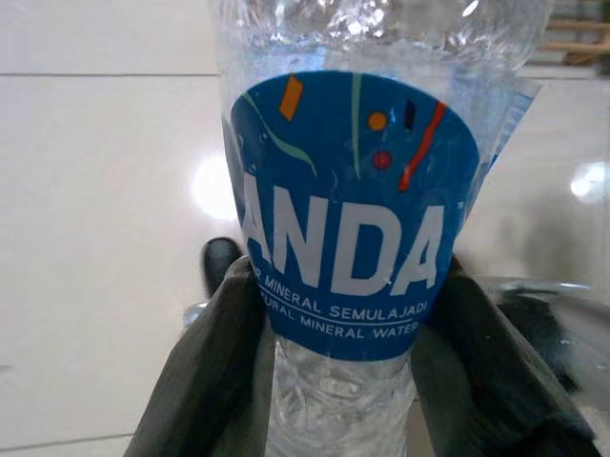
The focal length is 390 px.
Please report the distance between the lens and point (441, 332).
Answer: ~0.067 m
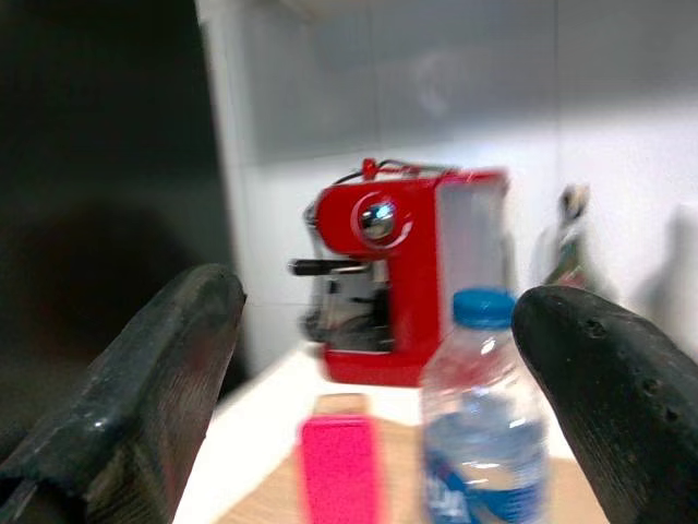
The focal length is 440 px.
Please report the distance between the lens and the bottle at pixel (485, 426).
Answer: ~0.188 m
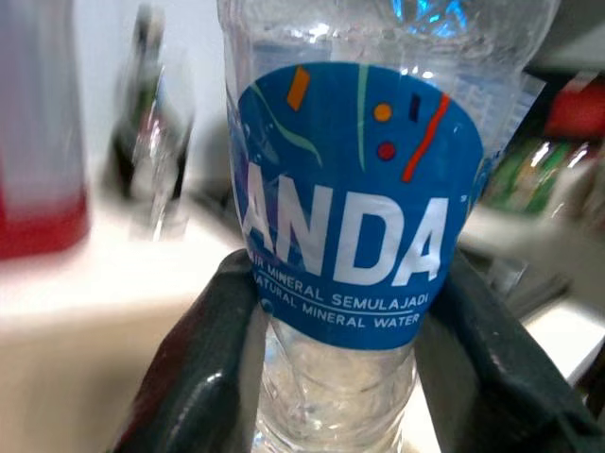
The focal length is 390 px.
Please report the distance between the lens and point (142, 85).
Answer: ~0.456 m
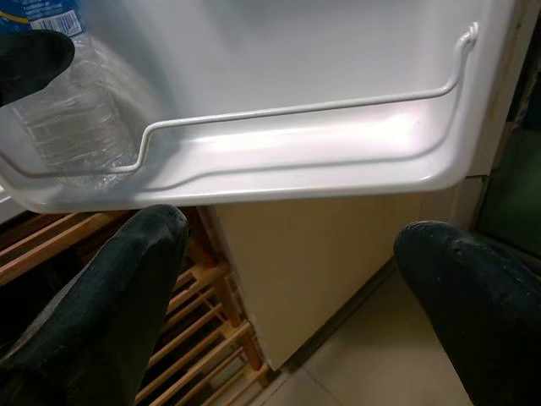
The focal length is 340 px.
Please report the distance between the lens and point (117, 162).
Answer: ~0.254 m
